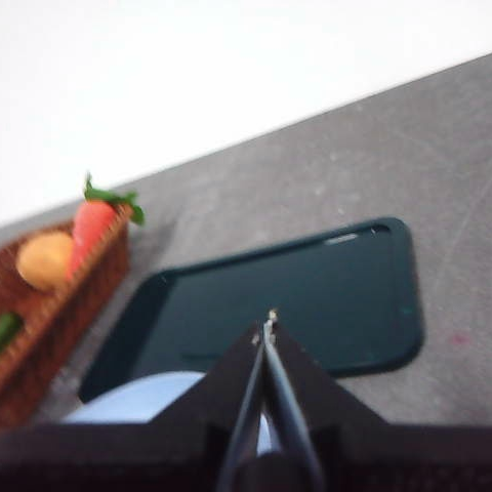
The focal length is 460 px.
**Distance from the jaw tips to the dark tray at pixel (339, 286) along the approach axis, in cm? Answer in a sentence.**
The remaining forward travel before the fingers are even with the dark tray at pixel (339, 286) is 20.3 centimeters.

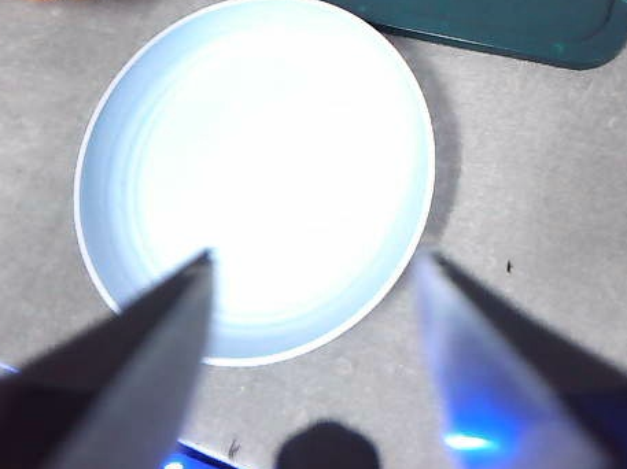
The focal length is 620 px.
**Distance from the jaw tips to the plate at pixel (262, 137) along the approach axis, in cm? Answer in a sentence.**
The remaining forward travel before the fingers are even with the plate at pixel (262, 137) is 21.5 centimeters.

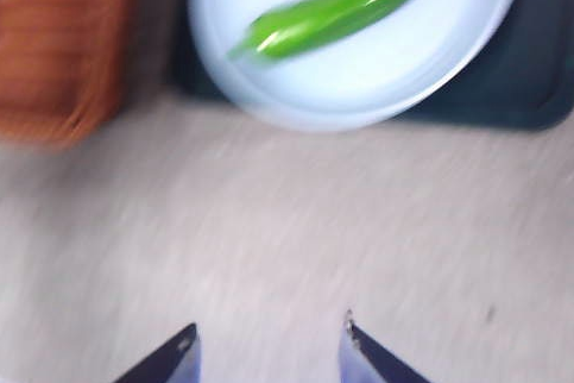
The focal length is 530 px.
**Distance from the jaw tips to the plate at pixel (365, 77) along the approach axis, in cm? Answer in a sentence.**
The remaining forward travel before the fingers are even with the plate at pixel (365, 77) is 23.7 centimeters.

